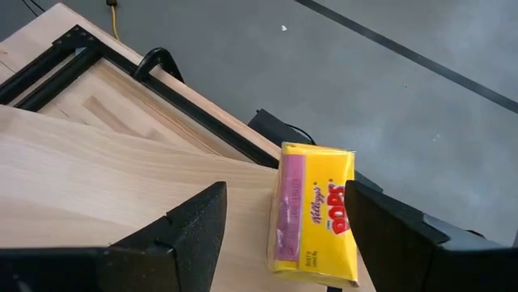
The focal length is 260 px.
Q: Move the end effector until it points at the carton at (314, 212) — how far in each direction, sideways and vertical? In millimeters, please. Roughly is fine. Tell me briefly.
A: 15 millimeters right and 22 millimeters down in the tool frame.
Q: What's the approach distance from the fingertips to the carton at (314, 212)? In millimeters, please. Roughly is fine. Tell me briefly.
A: Around 16 millimeters forward.
